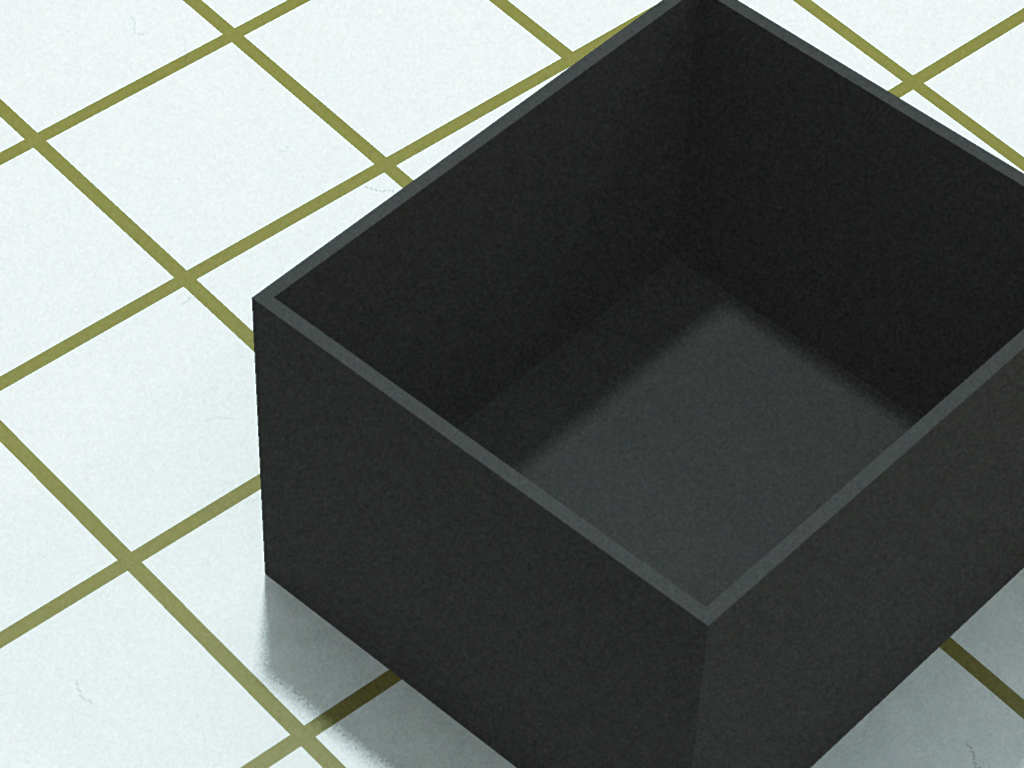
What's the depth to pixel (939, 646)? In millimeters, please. 634
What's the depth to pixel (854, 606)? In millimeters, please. 586
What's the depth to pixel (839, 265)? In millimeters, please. 661
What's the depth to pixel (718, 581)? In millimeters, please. 640
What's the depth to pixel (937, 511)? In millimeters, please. 592
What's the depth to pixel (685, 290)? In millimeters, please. 693
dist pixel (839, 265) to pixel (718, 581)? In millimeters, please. 70
